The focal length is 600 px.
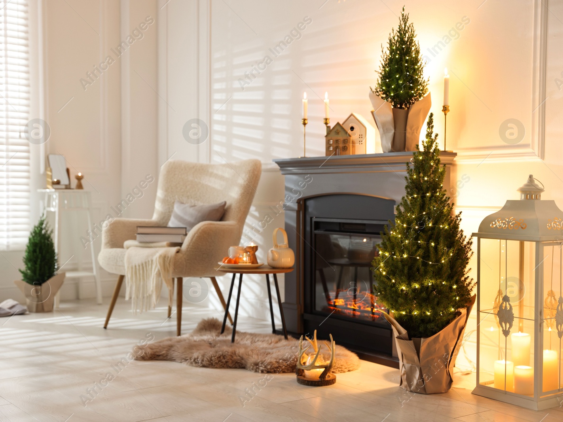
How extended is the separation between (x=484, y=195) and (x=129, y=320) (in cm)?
251

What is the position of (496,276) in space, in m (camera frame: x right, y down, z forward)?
(0.90, 0.27, 2.51)

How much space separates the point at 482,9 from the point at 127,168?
335 cm

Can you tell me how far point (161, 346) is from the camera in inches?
123

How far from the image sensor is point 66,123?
4.94 metres

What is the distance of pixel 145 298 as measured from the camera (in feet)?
12.0

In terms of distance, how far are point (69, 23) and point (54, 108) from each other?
28.4 inches

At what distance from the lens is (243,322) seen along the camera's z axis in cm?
408

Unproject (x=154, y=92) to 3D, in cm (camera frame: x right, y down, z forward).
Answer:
(-113, -105, 530)

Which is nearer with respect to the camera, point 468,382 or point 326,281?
point 468,382

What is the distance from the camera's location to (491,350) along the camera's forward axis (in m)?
2.52

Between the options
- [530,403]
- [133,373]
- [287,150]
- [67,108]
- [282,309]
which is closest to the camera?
[530,403]

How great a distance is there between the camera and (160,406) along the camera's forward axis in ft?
7.55

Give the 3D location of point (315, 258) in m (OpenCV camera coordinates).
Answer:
(0.20, 0.28, 3.51)

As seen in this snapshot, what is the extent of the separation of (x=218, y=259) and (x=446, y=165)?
1.48 meters

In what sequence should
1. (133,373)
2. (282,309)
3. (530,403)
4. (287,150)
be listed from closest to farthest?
(530,403) < (133,373) < (282,309) < (287,150)

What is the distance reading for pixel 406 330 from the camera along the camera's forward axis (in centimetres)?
258

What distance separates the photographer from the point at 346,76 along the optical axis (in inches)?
140

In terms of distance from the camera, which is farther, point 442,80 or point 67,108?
point 67,108

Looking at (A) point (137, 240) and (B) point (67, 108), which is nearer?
(A) point (137, 240)

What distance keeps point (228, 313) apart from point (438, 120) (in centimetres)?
157

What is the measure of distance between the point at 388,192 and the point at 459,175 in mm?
352

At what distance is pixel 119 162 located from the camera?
529cm
